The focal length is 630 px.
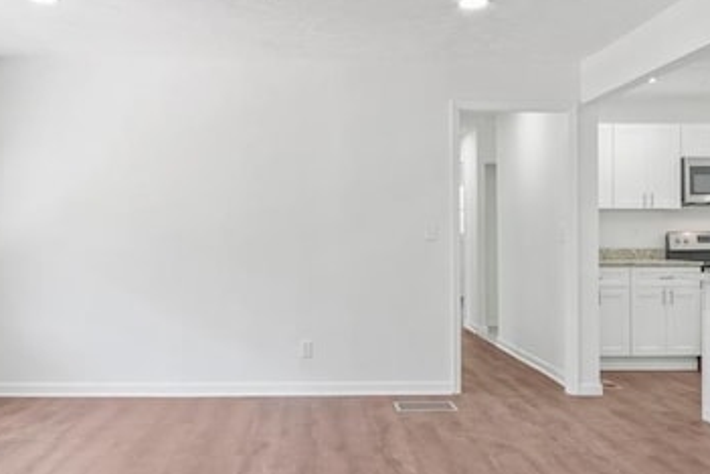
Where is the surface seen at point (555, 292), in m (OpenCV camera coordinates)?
(1.65, 0.46, 5.28)

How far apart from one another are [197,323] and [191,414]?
0.72 m

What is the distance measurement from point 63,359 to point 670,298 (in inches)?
200

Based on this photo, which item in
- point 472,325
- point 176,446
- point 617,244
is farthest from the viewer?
point 472,325

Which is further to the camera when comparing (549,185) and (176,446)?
(549,185)

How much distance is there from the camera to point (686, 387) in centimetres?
505

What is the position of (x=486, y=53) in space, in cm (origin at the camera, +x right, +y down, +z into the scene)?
(94, -132, 457)

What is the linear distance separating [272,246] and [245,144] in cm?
78

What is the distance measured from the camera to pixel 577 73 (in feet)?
16.0

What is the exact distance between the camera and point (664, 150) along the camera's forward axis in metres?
5.98

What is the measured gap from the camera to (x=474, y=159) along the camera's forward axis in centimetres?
792

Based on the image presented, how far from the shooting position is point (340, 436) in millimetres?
3720

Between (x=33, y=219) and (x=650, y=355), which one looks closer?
(x=33, y=219)

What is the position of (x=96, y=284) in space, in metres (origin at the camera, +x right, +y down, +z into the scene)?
(-1.92, 0.35, 4.55)

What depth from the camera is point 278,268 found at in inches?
184

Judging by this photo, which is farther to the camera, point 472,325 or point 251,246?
point 472,325

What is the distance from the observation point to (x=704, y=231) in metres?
6.25

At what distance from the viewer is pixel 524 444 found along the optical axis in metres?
3.63

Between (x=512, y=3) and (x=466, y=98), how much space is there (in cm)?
126

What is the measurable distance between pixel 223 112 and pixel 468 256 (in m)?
4.58

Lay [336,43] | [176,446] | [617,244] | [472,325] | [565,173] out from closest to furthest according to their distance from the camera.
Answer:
[176,446] < [336,43] < [565,173] < [617,244] < [472,325]

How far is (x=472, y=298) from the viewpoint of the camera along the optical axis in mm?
8037

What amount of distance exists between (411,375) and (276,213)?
5.21 ft
